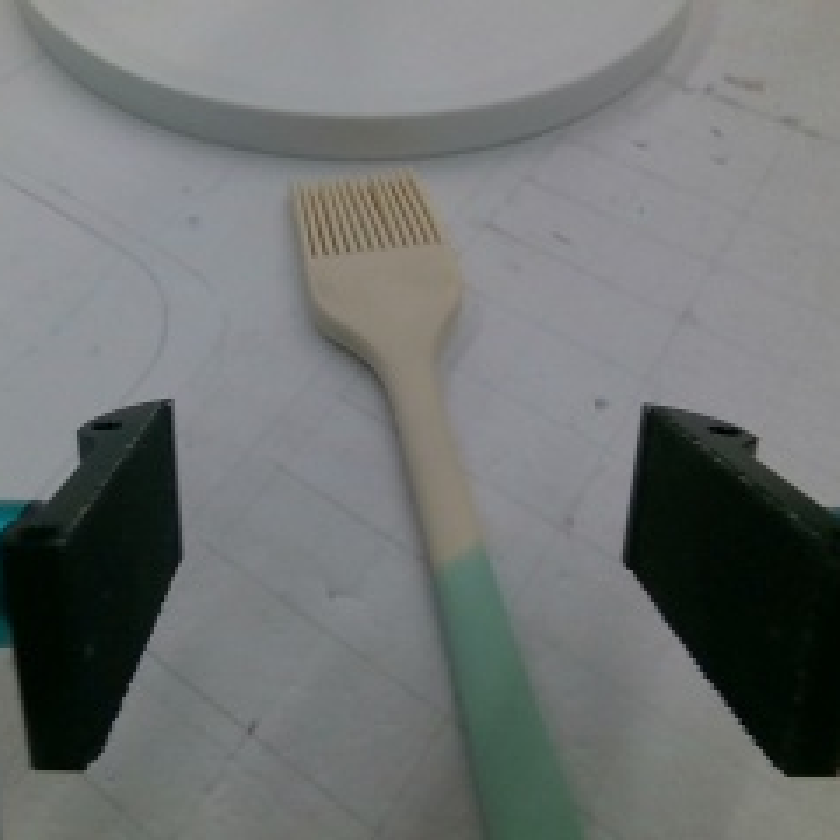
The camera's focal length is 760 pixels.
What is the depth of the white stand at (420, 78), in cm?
19.9
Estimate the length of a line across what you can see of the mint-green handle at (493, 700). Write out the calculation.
Actual span: about 1.2 cm
Opposite edges: (459, 709), (531, 691)
Span in pixels = sqrt((531 - 459)^2 + (709 - 691)^2) = 74 px
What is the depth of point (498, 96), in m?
0.183
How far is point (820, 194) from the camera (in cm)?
18.3
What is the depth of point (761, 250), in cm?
17.3
